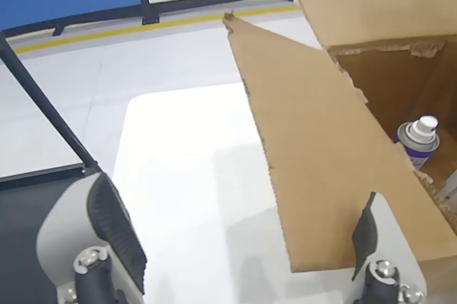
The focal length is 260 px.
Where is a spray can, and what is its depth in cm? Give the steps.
Location: (417, 136)
Edge pixels: (410, 121), (433, 153)
Span in pixels = sqrt((433 - 410)^2 + (153 - 121)^2) = 39 px
Real span: about 4.1 cm
Depth = focal length * real span / span in pixels = 260 * 4.1 / 39 = 27.3 cm
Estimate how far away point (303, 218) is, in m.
0.13
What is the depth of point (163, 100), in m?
0.49
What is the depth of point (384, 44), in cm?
28.5
